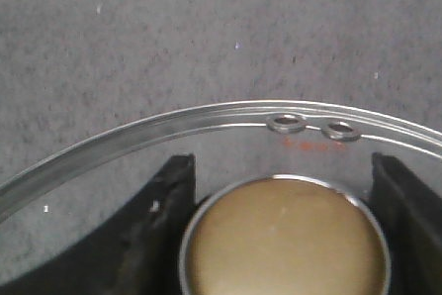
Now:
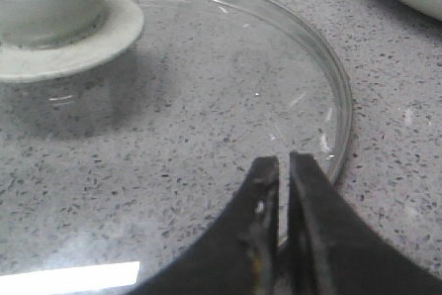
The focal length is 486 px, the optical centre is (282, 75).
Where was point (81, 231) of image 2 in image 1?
out of view
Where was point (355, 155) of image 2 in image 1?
out of view
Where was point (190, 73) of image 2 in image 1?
out of view
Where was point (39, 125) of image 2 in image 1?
out of view
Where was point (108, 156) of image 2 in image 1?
out of view
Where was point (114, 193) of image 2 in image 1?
out of view
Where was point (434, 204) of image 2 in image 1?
out of view
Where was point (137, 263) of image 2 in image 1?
out of view
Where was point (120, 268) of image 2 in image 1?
out of view
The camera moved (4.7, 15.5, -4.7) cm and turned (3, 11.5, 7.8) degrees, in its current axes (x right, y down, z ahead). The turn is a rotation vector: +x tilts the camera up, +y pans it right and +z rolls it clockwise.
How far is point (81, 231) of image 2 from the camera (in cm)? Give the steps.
Same point in image 1: out of view, so can't triangulate
Depth by eye ≈ 16.2 cm
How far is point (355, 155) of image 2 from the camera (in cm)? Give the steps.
Same point in image 1: out of view, so can't triangulate
Depth by eye ≈ 19.8 cm
